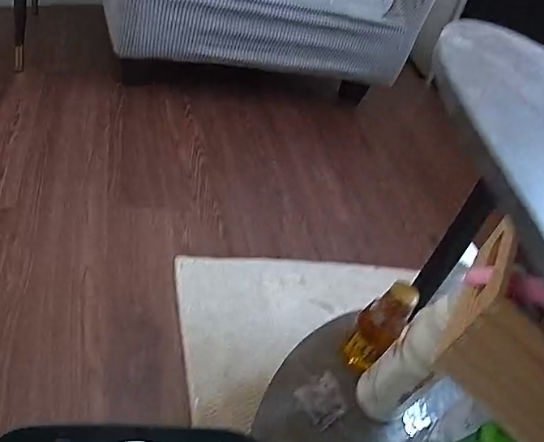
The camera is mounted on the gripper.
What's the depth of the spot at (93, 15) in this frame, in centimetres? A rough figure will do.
138 centimetres
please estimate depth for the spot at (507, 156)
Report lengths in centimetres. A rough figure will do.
18 centimetres
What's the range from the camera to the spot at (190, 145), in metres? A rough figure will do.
0.99 metres
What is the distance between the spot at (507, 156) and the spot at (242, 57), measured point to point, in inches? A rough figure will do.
37 inches
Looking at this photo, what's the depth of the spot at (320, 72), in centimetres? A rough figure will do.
113 centimetres
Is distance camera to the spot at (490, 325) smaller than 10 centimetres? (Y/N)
N
